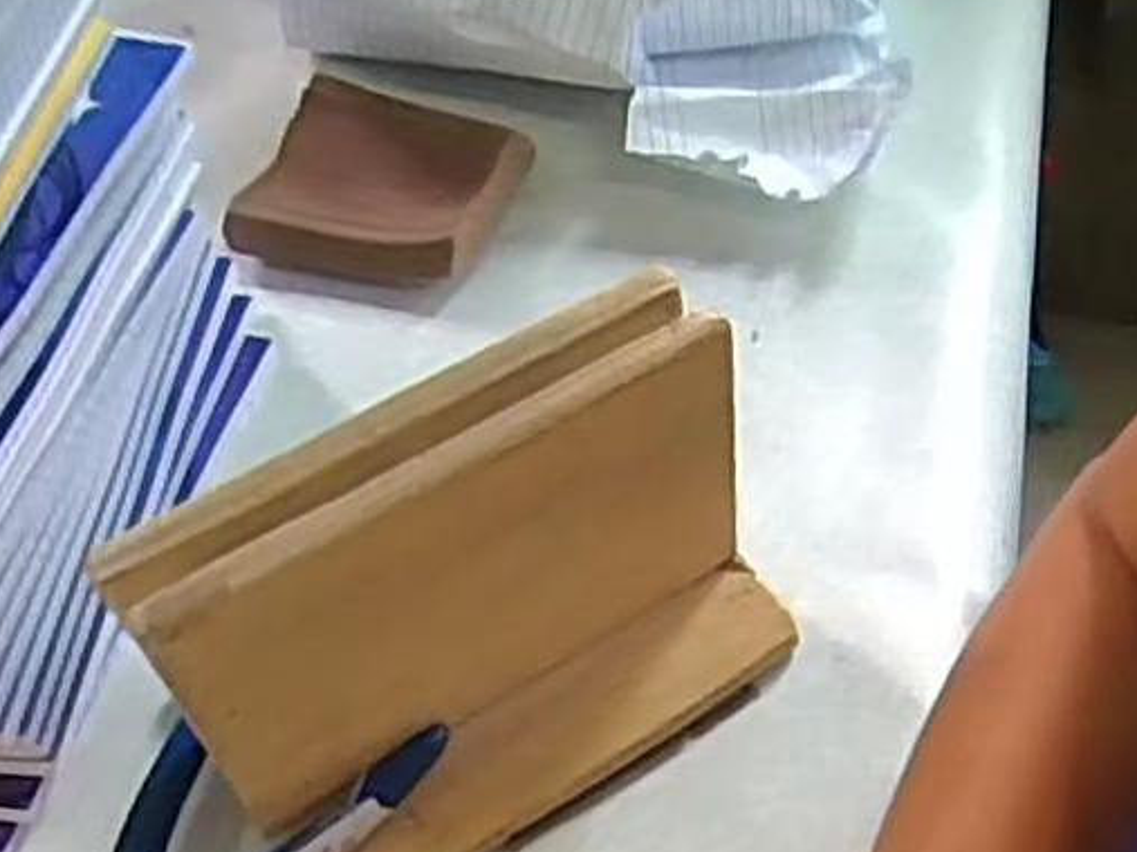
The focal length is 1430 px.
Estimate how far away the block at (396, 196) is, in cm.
52.6
